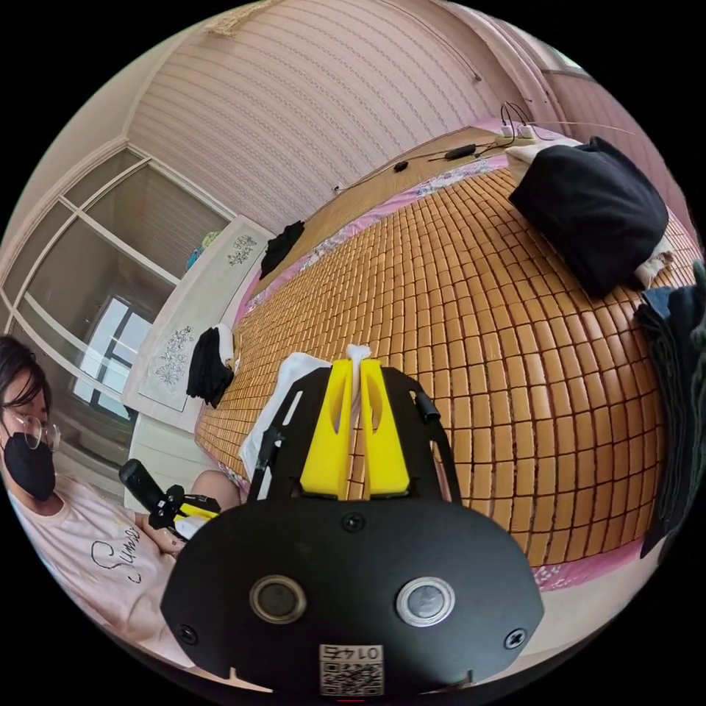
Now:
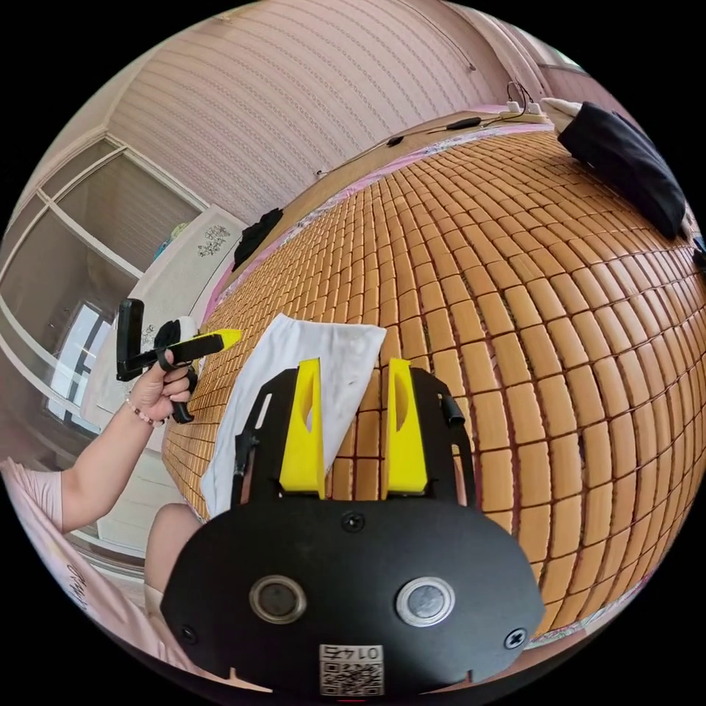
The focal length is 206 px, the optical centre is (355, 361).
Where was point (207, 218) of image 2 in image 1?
[235, 229]
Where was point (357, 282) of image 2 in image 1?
[344, 328]
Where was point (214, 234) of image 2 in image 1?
[242, 244]
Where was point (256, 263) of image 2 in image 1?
[281, 281]
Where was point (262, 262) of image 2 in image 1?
[286, 283]
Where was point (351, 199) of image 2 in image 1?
[354, 241]
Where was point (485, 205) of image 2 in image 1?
[428, 276]
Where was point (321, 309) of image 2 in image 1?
[322, 342]
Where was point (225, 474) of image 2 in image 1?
[259, 439]
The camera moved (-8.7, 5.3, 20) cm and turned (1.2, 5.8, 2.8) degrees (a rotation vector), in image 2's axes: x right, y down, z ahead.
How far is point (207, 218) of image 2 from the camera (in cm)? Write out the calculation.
Same point in image 1: (235, 229)
Lens distortion: too large to triangulate
Depth by eye ≈ 129.3 cm
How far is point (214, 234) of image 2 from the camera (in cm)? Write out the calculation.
Same point in image 1: (242, 244)
Lens distortion: too large to triangulate
Depth by eye ≈ 133.8 cm
